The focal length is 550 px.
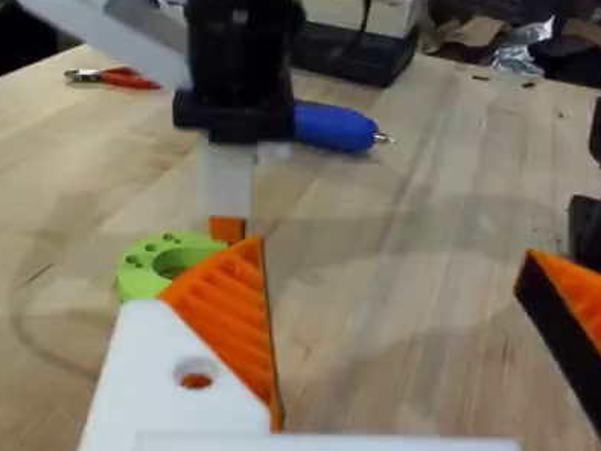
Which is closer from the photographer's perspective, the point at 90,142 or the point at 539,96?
the point at 90,142

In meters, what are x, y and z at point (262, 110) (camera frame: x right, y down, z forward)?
(-0.020, -0.060, 0.293)

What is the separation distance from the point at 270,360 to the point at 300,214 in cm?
37.5

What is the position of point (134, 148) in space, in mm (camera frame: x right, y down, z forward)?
(-178, -82, 587)

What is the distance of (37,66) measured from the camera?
29.69 inches

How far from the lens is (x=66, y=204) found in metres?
0.49

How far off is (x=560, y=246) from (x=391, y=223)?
0.500ft

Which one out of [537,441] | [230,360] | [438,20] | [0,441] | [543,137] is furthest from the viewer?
[438,20]

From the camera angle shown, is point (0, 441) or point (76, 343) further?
point (76, 343)

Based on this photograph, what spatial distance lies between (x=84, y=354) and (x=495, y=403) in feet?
0.88

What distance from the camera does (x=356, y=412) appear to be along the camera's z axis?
1.123ft

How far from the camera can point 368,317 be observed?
16.27 inches

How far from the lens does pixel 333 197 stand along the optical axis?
547 millimetres

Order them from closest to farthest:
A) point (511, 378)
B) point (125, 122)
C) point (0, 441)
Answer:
point (0, 441) < point (511, 378) < point (125, 122)

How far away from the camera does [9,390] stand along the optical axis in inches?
12.70

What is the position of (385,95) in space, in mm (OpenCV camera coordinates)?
(117, -180, 783)

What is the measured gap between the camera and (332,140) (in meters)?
0.61

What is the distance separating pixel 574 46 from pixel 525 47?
116mm

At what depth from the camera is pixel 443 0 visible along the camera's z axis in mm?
1716

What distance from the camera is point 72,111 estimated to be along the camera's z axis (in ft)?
2.12

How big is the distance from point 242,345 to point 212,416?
0.102 ft

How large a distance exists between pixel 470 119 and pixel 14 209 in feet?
1.83

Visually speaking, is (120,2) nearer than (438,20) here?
Yes
